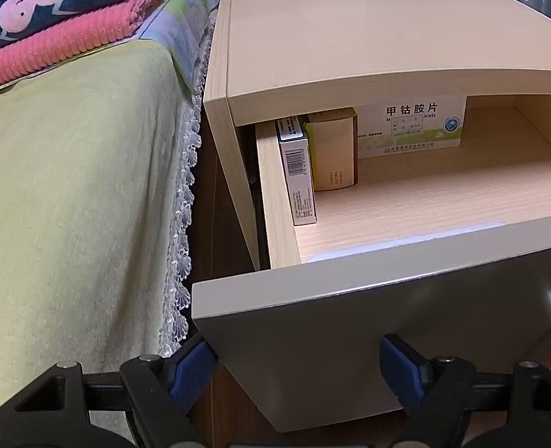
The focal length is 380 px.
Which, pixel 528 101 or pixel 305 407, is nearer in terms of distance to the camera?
pixel 305 407

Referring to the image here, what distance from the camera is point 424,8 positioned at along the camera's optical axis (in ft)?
1.08

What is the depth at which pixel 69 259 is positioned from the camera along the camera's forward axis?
0.30 metres

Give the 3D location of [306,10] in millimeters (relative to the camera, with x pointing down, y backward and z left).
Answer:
(-217, -349, -27)

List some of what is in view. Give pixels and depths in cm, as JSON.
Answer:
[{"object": "white-grey box", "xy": [297, 168], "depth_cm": 26.5}, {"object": "green cover", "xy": [20, 224], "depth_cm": 29.7}, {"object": "tan box", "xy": [334, 150], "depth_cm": 30.7}]

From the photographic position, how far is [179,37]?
780 mm

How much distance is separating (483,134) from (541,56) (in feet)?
0.47

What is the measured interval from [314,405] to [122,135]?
387 mm

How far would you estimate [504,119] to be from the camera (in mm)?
388

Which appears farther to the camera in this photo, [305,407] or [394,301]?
[305,407]

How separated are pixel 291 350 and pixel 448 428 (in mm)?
74

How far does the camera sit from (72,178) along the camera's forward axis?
0.35 meters

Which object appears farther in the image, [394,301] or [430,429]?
[394,301]

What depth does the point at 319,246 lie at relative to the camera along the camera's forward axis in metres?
0.30

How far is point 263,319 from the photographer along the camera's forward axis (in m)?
0.12

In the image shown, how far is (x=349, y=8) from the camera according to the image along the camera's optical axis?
0.34 meters

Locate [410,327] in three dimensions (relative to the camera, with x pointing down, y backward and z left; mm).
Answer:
(37, -130, -48)

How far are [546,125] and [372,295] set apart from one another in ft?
1.27
